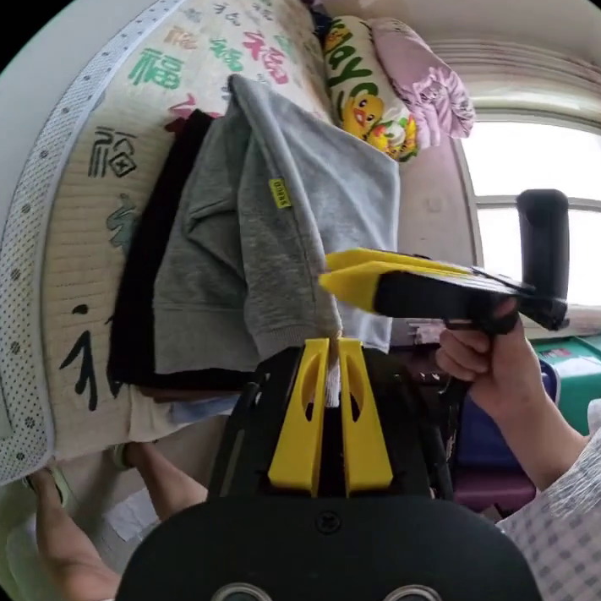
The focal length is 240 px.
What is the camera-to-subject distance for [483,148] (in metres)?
1.21

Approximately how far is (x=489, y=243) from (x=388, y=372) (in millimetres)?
1670

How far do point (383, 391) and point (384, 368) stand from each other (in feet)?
0.05

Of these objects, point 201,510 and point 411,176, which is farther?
point 411,176

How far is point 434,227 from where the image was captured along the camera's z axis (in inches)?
48.01

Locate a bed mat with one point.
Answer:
(87, 201)

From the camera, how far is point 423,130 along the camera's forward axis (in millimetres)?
912

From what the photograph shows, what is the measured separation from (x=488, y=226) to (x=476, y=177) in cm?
37.3

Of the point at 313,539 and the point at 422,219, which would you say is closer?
the point at 313,539

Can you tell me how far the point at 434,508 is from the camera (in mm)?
36

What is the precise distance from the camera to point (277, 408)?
0.08 meters

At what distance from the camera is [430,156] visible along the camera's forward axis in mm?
1193

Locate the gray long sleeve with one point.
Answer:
(289, 235)

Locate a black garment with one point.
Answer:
[150, 261]

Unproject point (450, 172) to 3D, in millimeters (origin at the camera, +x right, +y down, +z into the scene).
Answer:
(862, -813, 1140)

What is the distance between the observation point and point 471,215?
1158 mm

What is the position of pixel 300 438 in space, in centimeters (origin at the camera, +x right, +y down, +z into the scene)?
(-0.1, 4.4, 6.7)

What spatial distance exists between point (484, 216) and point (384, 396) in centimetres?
173.9

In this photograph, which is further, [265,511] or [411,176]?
[411,176]

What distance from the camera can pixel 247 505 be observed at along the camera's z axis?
4.4cm
